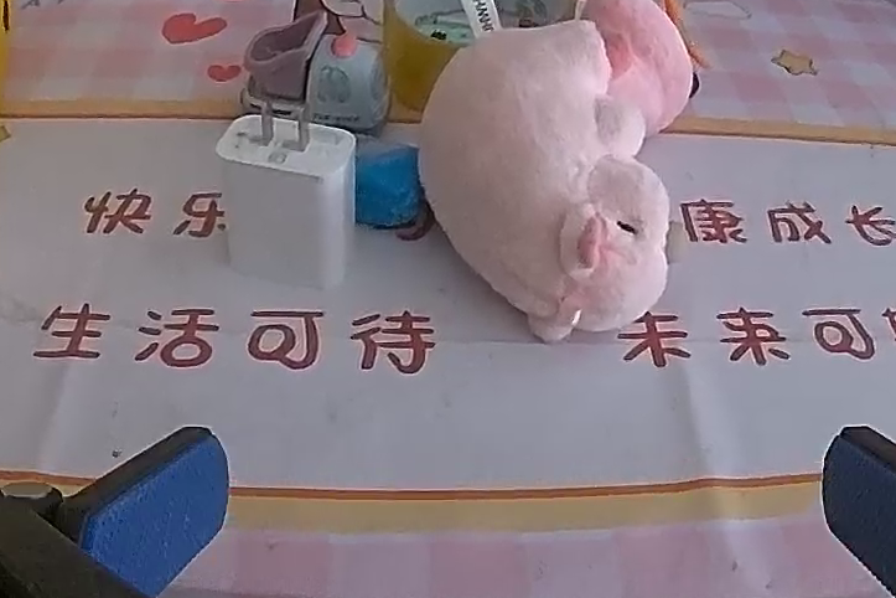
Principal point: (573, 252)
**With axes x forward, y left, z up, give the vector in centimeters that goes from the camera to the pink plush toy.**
(28.8, -0.4, 2.9)

